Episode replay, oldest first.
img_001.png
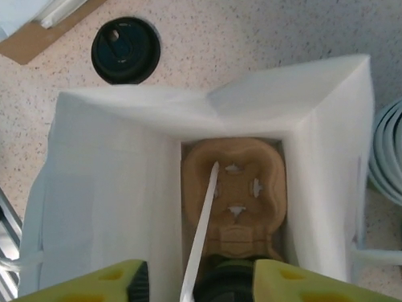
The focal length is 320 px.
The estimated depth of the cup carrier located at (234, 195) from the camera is 353 mm.
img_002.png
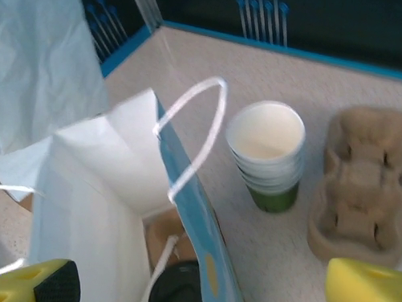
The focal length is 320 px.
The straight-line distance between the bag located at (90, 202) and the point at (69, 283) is 277 mm.
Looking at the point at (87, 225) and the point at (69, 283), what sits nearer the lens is the point at (69, 283).
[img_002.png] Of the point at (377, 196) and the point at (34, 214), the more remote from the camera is the point at (377, 196).
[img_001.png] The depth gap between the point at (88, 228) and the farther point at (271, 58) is 219 mm.
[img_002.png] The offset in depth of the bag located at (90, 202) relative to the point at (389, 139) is -80 mm.
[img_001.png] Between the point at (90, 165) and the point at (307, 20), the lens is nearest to the point at (90, 165).
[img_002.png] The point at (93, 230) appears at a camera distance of 335 mm.
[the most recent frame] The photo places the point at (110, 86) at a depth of 797 mm.
